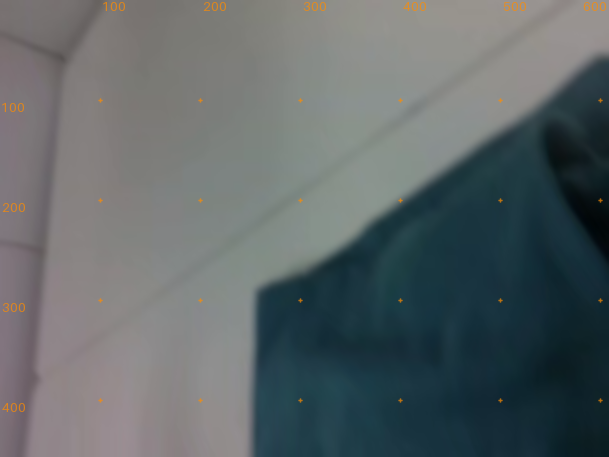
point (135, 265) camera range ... 635 millimetres.
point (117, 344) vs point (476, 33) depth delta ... 284 millimetres.
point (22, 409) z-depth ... 832 millimetres.
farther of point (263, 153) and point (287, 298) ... Point (263, 153).
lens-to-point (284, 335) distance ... 399 millimetres.
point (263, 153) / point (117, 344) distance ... 284 millimetres.
